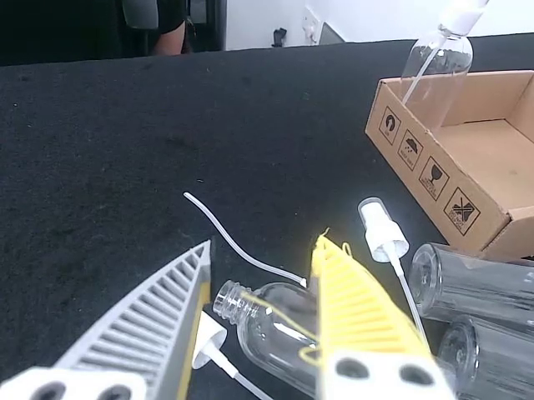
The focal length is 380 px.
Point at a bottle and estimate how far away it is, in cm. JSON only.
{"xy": [438, 64], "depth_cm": 28.7}
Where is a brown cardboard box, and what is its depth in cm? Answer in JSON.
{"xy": [473, 149], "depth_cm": 34.7}
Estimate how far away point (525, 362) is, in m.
0.177
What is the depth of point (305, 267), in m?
0.247
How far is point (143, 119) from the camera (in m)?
0.351
